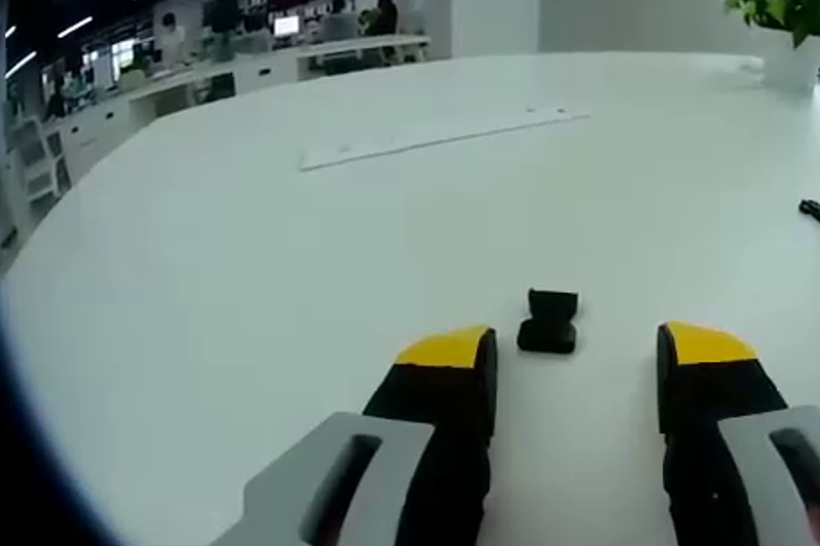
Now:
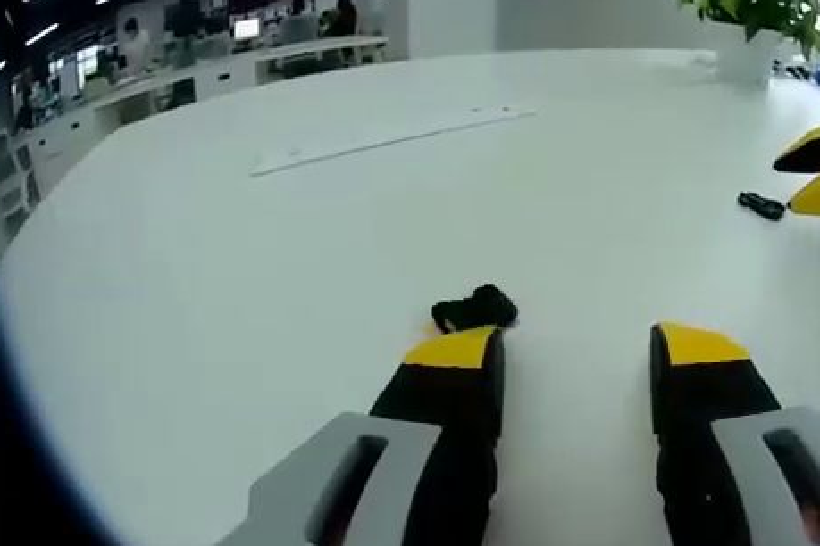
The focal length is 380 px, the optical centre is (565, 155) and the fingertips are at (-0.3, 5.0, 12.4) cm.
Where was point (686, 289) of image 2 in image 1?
[734, 294]
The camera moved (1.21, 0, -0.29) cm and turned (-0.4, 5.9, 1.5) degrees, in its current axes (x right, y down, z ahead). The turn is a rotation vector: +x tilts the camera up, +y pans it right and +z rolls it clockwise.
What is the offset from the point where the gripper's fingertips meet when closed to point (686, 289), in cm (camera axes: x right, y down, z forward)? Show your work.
In image 1: (734, 294)
Lens distortion: too large to triangulate
Estimated depth: about 15.3 cm
Right of the camera: about 5.3 cm
Down from the camera: about 5.9 cm
Offset = (right, down, depth) - fingertips = (5.3, 5.9, 15.3) - (-0.3, 5.0, 12.4) = (5.6, 0.9, 2.9) cm
Would the fingertips close on that exact spot? no
